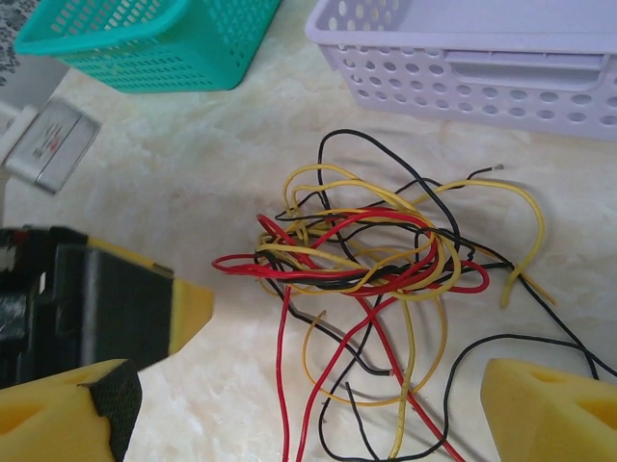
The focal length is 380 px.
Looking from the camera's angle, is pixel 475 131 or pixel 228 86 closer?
pixel 475 131

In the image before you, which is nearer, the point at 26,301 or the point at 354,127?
the point at 26,301

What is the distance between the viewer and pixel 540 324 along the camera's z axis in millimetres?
192

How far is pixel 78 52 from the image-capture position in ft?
1.17

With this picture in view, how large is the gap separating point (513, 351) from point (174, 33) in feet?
1.03

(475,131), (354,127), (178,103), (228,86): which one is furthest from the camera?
(178,103)

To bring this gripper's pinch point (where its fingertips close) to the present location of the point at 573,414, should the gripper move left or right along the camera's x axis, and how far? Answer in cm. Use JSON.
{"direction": "right", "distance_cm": 4.5}

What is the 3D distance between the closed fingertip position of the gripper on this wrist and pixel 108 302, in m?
0.10

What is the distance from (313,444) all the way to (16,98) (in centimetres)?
67.2

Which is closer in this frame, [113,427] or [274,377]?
[113,427]

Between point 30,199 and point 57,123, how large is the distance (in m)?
0.35

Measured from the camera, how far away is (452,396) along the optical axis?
0.642ft

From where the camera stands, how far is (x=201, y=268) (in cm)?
30.2

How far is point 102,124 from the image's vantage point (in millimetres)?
462

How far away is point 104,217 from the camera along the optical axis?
15.09 inches

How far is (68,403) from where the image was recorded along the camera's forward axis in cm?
7.0

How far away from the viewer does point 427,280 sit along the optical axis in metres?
0.18

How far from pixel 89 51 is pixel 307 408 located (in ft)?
1.19

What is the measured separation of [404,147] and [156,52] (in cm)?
22.7

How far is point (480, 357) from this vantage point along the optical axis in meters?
0.20

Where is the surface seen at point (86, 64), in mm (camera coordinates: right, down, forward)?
(-228, -176, 385)

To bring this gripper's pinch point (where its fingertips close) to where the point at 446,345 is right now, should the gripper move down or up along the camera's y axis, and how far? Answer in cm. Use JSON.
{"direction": "down", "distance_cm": 2.5}

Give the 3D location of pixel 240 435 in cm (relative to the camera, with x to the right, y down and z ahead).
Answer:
(-4.2, 12.4, 23.3)

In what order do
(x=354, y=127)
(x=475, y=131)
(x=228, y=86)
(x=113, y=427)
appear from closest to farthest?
(x=113, y=427), (x=475, y=131), (x=354, y=127), (x=228, y=86)

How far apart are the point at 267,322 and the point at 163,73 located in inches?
10.67

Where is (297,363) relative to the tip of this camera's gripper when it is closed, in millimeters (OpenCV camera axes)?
(-8, 45, 144)

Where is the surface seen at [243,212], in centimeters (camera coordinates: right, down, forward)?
(-5.3, -1.9, 30.8)
